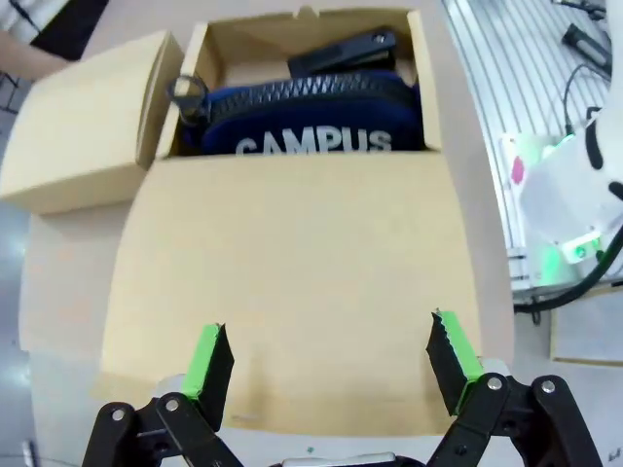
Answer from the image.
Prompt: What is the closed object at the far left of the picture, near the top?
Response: A tan cardboard box

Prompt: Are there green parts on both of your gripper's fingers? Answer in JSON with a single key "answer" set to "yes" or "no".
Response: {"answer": "yes"}

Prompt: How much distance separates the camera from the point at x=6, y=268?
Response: 1198 mm

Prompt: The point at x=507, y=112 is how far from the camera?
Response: 501 mm

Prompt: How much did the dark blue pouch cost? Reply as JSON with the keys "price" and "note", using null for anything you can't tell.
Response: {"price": null, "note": "The photo doesn't show what the pouch cost."}

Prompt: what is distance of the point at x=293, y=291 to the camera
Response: 210 mm

